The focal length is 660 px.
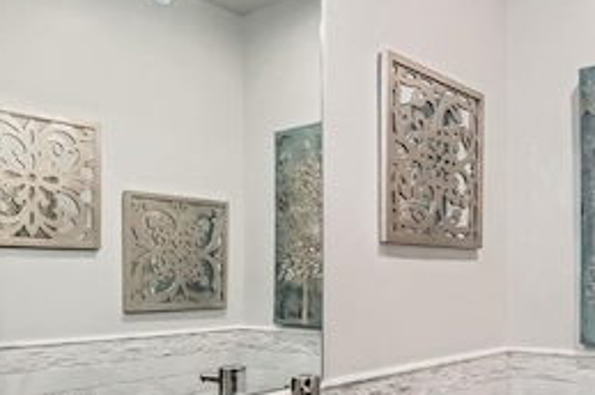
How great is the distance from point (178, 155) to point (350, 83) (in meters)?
0.57

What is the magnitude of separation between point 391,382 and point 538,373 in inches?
28.6

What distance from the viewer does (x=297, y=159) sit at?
1.74m

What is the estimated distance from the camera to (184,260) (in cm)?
154

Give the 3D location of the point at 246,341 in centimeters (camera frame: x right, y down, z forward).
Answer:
(-11, 35, 160)

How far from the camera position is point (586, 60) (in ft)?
7.41

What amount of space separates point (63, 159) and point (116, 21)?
315mm

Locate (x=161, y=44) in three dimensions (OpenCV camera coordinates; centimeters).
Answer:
(-28, -32, 155)

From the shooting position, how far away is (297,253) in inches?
67.2

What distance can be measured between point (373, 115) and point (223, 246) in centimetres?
63

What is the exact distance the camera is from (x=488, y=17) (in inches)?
96.1

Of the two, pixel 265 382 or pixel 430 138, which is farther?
pixel 430 138

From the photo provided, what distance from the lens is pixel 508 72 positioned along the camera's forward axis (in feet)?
8.17

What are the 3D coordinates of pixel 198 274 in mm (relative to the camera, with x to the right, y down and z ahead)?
(-214, 182, 1556)

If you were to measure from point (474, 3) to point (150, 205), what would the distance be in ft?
4.88

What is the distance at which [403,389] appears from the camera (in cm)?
191

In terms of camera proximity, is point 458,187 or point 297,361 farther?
point 458,187

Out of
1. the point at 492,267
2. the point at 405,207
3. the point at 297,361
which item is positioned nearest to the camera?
the point at 297,361

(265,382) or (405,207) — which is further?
(405,207)

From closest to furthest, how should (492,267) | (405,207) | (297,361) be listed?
(297,361), (405,207), (492,267)

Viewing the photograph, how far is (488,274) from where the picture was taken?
2321 mm

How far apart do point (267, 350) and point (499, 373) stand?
1.09 m

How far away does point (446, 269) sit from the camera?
84.3 inches
